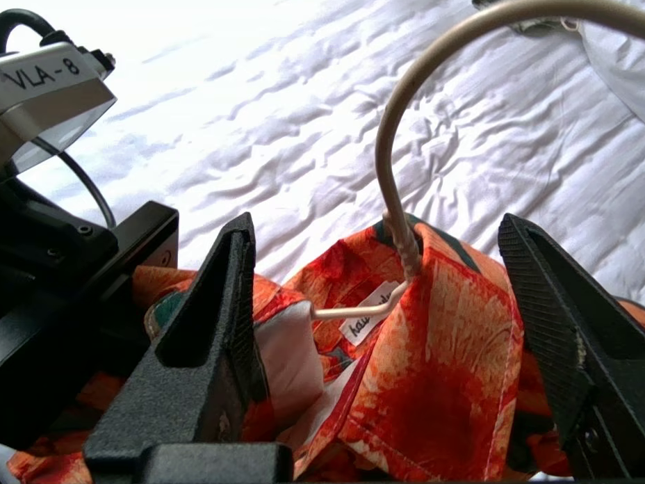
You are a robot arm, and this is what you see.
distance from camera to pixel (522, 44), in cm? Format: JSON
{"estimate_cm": 78.7}
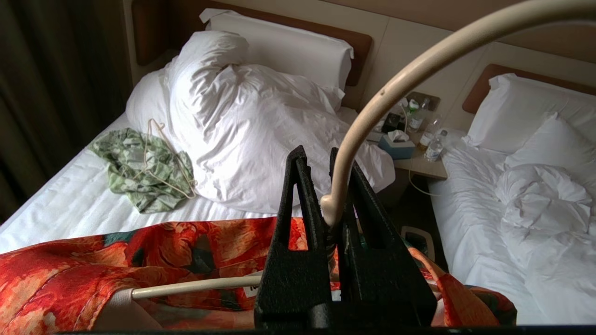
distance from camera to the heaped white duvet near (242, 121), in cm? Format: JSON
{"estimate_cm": 104.5}
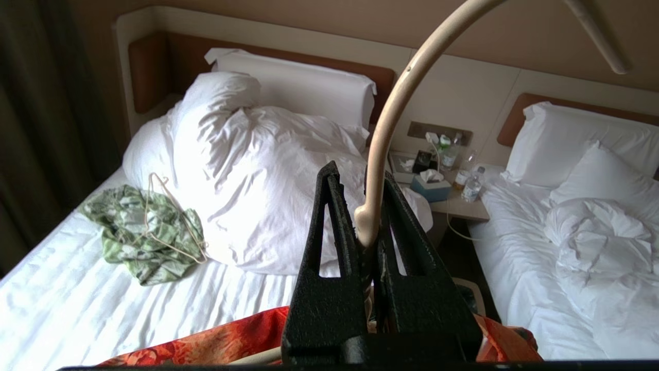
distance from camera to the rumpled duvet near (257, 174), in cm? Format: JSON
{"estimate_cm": 101.1}
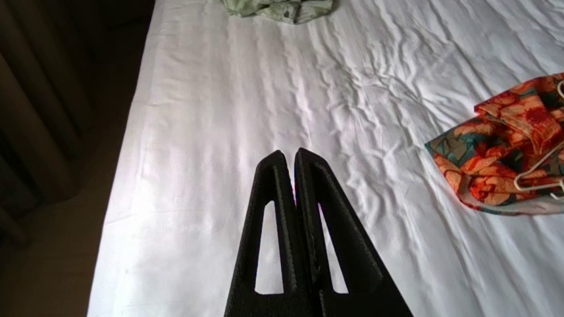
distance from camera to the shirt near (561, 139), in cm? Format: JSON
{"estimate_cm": 70.0}
